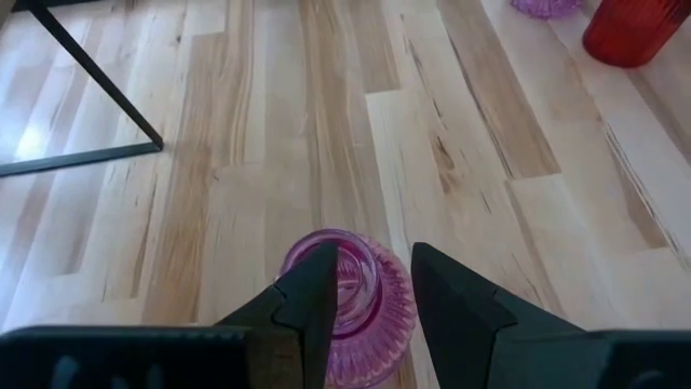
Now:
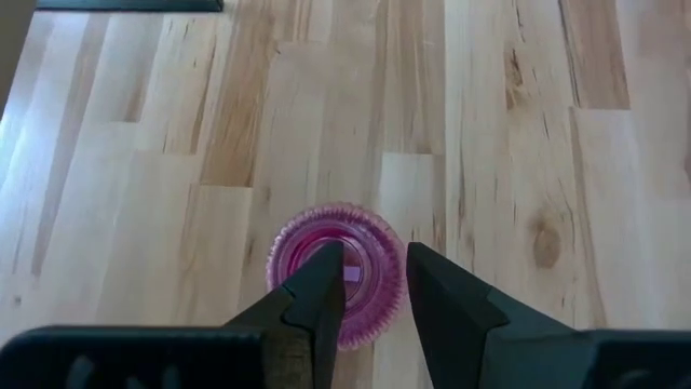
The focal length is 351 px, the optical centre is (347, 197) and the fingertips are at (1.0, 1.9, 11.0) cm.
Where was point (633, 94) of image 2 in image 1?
[559, 159]
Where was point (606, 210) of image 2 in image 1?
[567, 276]
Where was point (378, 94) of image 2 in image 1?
[316, 200]
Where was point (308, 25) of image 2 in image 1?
[243, 149]
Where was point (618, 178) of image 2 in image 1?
[570, 241]
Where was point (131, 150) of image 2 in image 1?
[68, 305]
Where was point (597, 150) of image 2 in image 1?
[542, 216]
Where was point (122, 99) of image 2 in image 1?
[63, 252]
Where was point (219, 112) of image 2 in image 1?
[161, 249]
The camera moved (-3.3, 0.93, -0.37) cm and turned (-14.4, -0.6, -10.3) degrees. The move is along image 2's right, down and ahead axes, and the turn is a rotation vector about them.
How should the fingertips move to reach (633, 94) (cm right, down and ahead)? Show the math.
Same point in image 1: (559, 159)
Lens distortion: small
With the camera's turn undone = (559, 159) rotated by (14.4, 0.6, 10.3) degrees = (586, 108)
Parallax in x = 586 - 633 = -47 px
Pixels from centre = 586 - 347 = 239 px
Depth = (focal length * move right - pixels from centre * move ahead) / parallax = (351 * (-3.3) - 239 * (-0.37)) / (-47) = (-1158.3 - (-88.43)) / (-47) = -1069.87 / (-47) = 22.8 cm
Right of the camera ≈ 18.8 cm
Down from the camera ≈ -6.8 cm
From the fingertips = (right, down, depth) - fingertips = (18.8, -6.8, 22.8) - (1.0, 1.9, 11.0) = (17.8, -8.7, 11.8) cm
If I closed now, would that point be between the fingertips? no
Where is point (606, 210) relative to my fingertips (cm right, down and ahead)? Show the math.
Same point in image 1: (567, 276)
Lens distortion: small
With the camera's turn undone = (567, 276) rotated by (14.4, 0.6, 10.3) degrees = (554, 224)
Parallax in x = 554 - 606 = -52 px
Pixels from centre = 554 - 347 = 207 px
Depth = (focal length * move right - pixels from centre * move ahead) / parallax = (351 * (-3.3) - 207 * (-0.37)) / (-52) = (-1158.3 - (-76.59)) / (-52) = -1081.71 / (-52) = 20.8 cm
Right of the camera ≈ 15.5 cm
Down from the camera ≈ 0.8 cm
From the fingertips = (right, down, depth) - fingertips = (15.5, 0.8, 20.8) - (1.0, 1.9, 11.0) = (14.5, -1.1, 9.8) cm
If I closed now, would that point be between the fingertips? no
